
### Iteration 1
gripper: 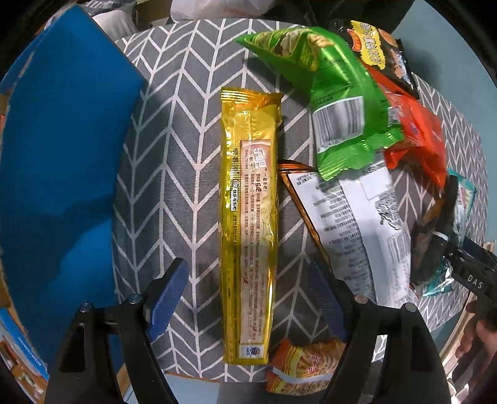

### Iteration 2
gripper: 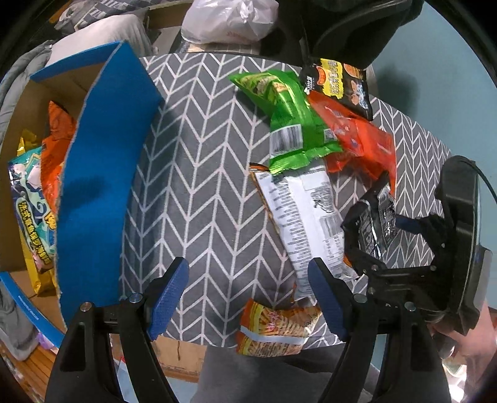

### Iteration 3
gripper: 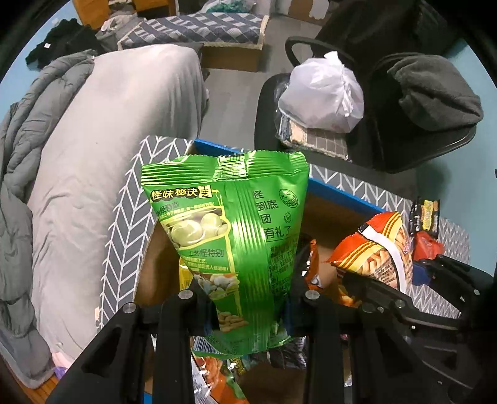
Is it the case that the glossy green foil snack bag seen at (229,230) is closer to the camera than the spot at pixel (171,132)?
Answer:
Yes.
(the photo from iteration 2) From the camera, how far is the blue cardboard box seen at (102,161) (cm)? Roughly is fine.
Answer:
12 centimetres.
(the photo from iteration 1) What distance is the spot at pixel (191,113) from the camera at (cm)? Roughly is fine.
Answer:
13 centimetres.
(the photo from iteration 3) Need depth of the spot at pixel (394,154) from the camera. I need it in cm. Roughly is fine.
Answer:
41 centimetres.
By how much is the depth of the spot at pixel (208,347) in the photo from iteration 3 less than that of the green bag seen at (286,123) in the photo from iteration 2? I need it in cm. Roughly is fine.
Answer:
5 centimetres.
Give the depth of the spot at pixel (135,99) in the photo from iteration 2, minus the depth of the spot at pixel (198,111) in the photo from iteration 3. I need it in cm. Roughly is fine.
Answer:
-82 centimetres.
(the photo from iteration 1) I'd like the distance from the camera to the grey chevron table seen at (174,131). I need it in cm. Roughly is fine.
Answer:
13 centimetres.
